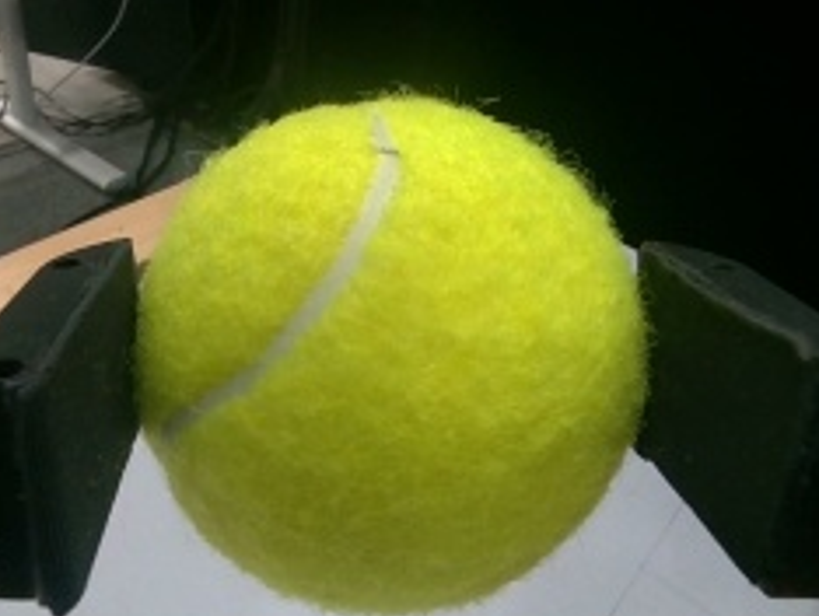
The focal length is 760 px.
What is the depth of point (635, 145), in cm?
99.7
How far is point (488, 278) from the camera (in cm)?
8.6
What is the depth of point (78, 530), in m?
0.086
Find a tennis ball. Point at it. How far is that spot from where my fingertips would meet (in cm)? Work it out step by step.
Where the fingertips would meet: at (368, 327), depth ≈ 10.8 cm
Tennis ball: at (390, 344), depth ≈ 8.4 cm
Forward = object depth − fingertip depth = 8.4 − 10.8 = -2.4 cm
Right of the fingertips ≈ 0.1 cm
Down from the fingertips ≈ 0.3 cm
Straight-line distance = √(forward² + right² + down²) = √((-2.4)² + 0.1² + 0.3²) = 2.4 cm
